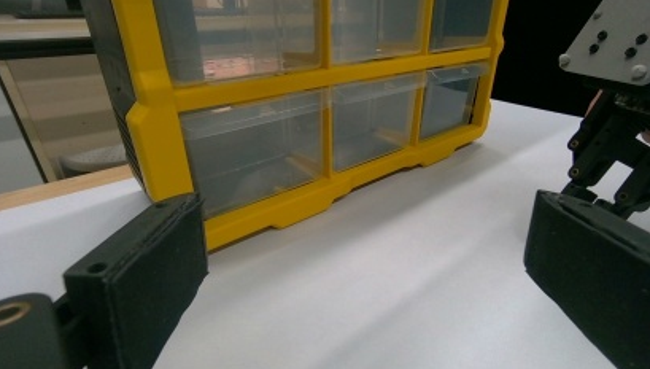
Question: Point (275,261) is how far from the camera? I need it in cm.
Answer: It's about 24.8 cm away.

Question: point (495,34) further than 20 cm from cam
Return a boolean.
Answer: True

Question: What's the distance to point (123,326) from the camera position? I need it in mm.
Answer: About 61 mm from the camera.

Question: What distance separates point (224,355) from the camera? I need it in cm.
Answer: I'd say 18.1 cm.

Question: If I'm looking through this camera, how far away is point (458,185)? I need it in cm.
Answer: Close to 34.9 cm.

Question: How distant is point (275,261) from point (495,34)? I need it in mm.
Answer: Best guess: 351 mm.

